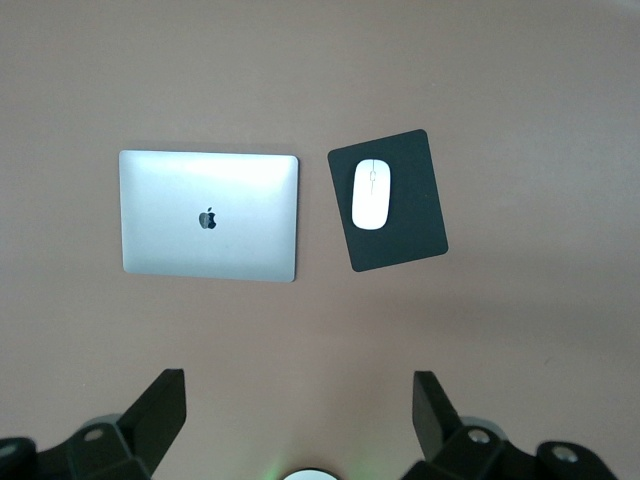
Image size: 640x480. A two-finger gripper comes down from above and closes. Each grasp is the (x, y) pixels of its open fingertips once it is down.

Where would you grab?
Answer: [[346, 195], [394, 195]]

